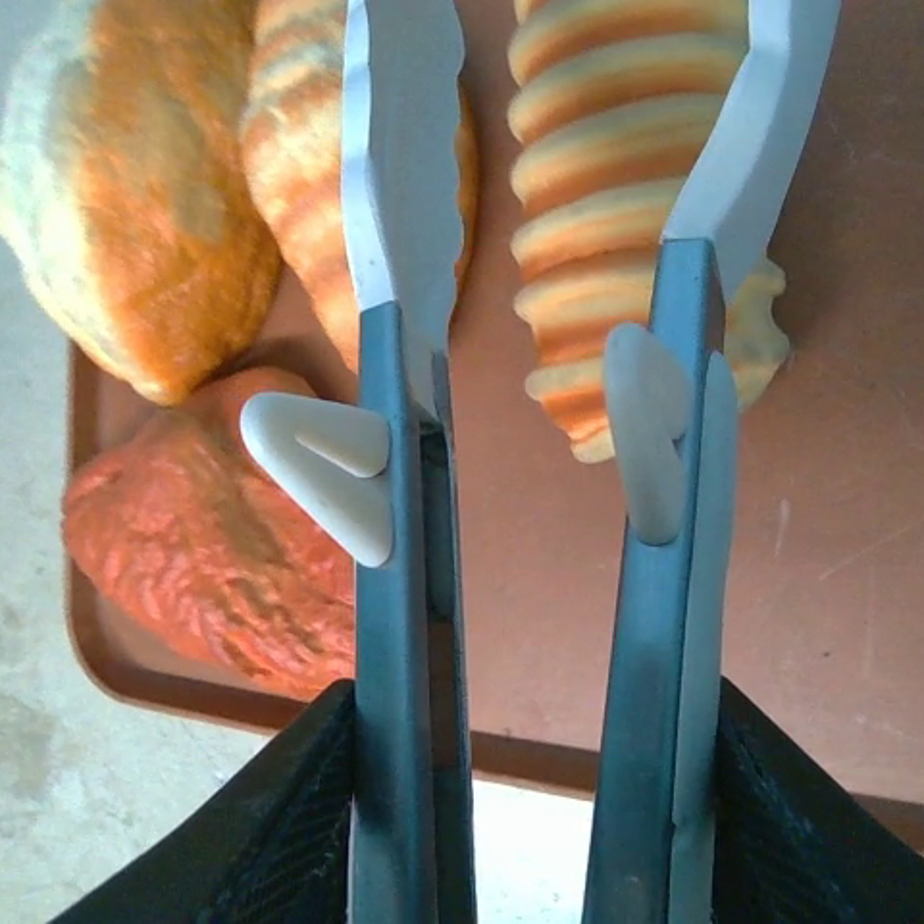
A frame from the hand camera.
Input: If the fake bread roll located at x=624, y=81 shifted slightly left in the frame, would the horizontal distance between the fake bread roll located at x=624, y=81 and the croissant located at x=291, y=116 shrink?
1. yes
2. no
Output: 1. yes
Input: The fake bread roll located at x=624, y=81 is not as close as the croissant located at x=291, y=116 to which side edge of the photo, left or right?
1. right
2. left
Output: 2. left
